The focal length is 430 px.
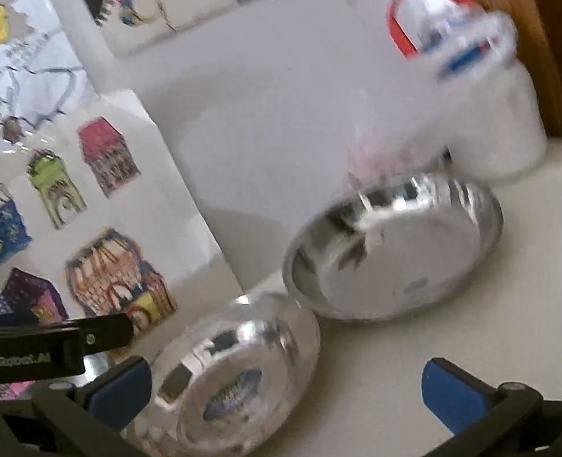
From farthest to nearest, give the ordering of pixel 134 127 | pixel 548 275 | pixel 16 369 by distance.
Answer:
pixel 134 127, pixel 548 275, pixel 16 369

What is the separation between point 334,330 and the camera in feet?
0.957

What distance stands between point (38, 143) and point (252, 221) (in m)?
0.205

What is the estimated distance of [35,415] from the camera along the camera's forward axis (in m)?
0.071

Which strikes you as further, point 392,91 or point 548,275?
point 392,91

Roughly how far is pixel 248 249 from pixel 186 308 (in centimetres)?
8.0

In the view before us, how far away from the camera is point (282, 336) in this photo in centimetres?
27.6

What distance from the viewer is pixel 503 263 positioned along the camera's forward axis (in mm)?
261

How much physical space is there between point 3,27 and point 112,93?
4.79 inches

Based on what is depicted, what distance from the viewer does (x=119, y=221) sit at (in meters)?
0.345

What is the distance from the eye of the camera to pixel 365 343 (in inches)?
10.38

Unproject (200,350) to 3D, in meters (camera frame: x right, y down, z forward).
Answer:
(-0.063, 0.095, 0.317)

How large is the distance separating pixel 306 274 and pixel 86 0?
0.965ft

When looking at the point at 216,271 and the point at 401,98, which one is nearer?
the point at 401,98

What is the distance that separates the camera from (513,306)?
0.226 m

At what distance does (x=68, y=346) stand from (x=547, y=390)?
0.727ft

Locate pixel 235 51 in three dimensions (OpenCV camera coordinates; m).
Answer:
(-0.041, -0.161, 0.358)

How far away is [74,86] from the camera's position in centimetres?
30.7

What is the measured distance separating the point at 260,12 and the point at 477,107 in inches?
8.35

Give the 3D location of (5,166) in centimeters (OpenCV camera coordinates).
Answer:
(-22.7, -5.5, 29.4)

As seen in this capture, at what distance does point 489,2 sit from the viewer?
351 mm

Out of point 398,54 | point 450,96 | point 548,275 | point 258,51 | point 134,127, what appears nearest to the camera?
point 548,275

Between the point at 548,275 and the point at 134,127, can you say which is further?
the point at 134,127
